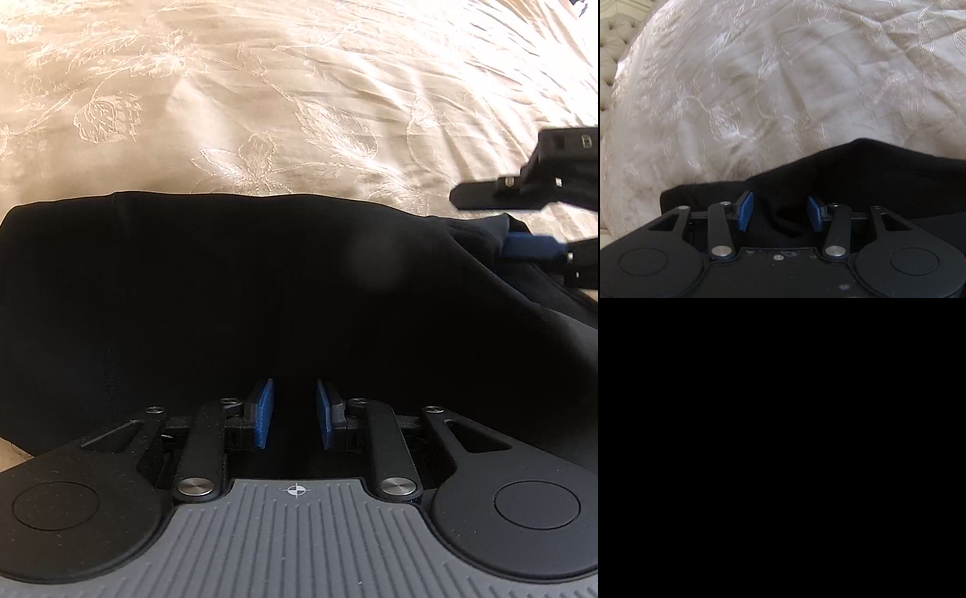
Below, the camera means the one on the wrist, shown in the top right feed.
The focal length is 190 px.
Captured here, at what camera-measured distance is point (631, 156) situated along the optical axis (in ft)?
1.298

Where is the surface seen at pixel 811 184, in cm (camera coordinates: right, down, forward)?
(2.0, 2.4, 13.1)

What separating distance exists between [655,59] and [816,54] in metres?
0.556

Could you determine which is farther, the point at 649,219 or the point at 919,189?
the point at 649,219

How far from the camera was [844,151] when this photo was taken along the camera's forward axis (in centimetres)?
12.3

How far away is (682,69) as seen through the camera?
326 mm

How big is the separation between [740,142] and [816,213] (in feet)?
0.423

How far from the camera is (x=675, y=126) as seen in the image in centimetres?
29.6

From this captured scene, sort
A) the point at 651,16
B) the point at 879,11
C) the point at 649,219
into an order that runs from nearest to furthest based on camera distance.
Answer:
the point at 879,11
the point at 649,219
the point at 651,16

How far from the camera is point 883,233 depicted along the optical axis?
0.200 ft

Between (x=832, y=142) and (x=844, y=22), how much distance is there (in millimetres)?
118

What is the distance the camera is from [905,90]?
12.1 centimetres

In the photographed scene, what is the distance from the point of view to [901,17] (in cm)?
12.1

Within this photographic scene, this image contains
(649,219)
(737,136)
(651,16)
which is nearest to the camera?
(737,136)

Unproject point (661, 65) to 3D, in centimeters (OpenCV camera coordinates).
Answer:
(-34.2, -23.5, 42.4)

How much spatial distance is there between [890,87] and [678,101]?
33.0cm

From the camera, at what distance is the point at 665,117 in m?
0.330

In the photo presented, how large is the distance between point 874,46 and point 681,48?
1.356ft

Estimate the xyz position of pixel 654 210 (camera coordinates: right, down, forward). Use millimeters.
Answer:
(-264, 128, 319)

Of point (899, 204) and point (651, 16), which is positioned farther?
point (651, 16)

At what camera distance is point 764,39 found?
0.204 metres

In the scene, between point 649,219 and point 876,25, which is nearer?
point 876,25

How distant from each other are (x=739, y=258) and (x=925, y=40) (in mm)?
192
